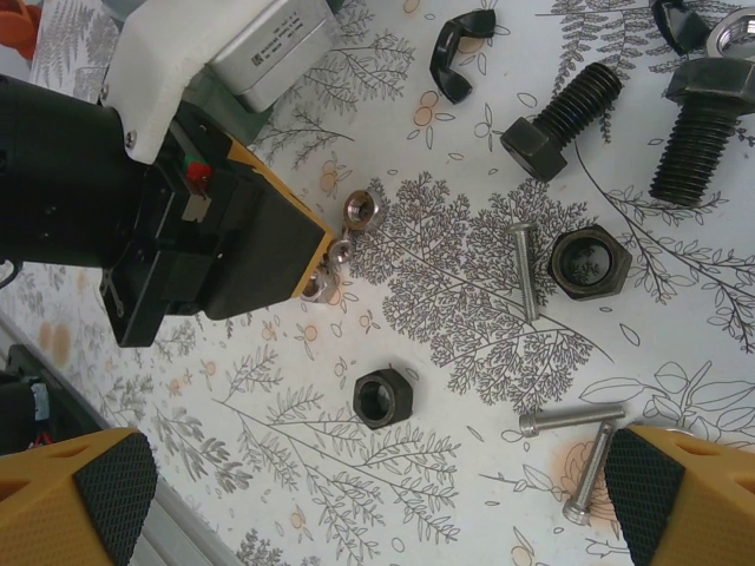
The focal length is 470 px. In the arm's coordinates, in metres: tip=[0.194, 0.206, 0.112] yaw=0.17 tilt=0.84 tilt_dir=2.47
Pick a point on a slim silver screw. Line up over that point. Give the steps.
Slim silver screw: pixel (520, 230)
Going straight down, the gripper lands at: (541, 401)
Gap right in the image ~ -0.002 m
Gap up in the image ~ 0.063 m
Image right, in the arm's axes = (cos(yaw), sin(yaw)) = (cos(0.17), sin(0.17)) = (0.986, 0.169)
Image up, in the arm's axes = (-sin(yaw), cos(yaw)) = (-0.169, 0.986)
Move = gap right * image right + gap up * image up = -0.002 * (0.986, 0.169) + 0.063 * (-0.169, 0.986) = (-0.013, 0.062) m
Target = tip + move = (0.194, 0.206) + (-0.013, 0.062) = (0.181, 0.268) m
Distance to move = sqrt((-0.013)**2 + 0.062**2) = 0.063 m
Lined up to begin with (within 0.02 m)? 0.063 >= 0.02, so no
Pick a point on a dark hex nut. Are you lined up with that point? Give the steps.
Dark hex nut: pixel (386, 407)
Going straight down, the gripper lands at: (541, 401)
Gap right in the image ~ -0.070 m
Gap up in the image ~ -0.007 m
Image right, in the arm's axes = (cos(yaw), sin(yaw)) = (cos(0.17), sin(0.17)) = (0.986, 0.169)
Image up, in the arm's axes = (-sin(yaw), cos(yaw)) = (-0.169, 0.986)
Move = gap right * image right + gap up * image up = -0.070 * (0.986, 0.169) + (-0.007) * (-0.169, 0.986) = (-0.068, -0.019) m
Target = tip + move = (0.194, 0.206) + (-0.068, -0.019) = (0.126, 0.187) m
Distance to move = sqrt((-0.068)**2 + (-0.019)**2) = 0.071 m
Lined up (within 0.02 m)? 0.071 >= 0.02, so no
